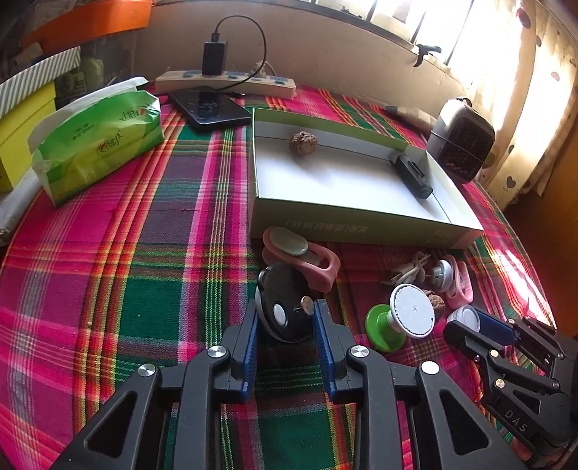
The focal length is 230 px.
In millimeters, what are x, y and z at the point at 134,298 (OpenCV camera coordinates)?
(-89, 36, 111)

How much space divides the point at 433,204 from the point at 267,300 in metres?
0.252

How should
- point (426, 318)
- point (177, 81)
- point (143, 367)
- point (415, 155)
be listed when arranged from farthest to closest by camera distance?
point (177, 81), point (415, 155), point (426, 318), point (143, 367)

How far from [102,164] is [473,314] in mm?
335

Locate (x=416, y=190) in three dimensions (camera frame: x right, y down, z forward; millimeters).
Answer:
(150, -54, 243)

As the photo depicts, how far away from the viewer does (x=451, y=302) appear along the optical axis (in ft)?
0.511

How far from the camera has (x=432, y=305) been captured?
0.406 feet

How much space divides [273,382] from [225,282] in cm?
6.3

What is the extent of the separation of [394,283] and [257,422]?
12.3 centimetres

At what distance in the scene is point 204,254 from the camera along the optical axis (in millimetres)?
141

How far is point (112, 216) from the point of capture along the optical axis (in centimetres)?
14.0

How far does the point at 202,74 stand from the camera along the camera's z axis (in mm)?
328

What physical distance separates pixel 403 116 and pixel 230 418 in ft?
1.999

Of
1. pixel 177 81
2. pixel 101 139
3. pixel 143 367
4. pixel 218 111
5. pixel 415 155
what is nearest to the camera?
pixel 143 367

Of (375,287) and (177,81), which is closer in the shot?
(375,287)

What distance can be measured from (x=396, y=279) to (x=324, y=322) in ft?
0.267

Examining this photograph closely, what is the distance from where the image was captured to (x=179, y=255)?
0.136m

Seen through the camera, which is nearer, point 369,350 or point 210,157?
point 369,350

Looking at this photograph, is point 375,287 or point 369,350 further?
point 375,287

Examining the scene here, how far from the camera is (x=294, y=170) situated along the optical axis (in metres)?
0.215

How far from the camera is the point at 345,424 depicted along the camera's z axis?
9.2 cm

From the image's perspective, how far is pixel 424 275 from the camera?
0.522 ft

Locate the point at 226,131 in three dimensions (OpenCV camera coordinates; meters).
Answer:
(-0.071, -0.119, 0.244)
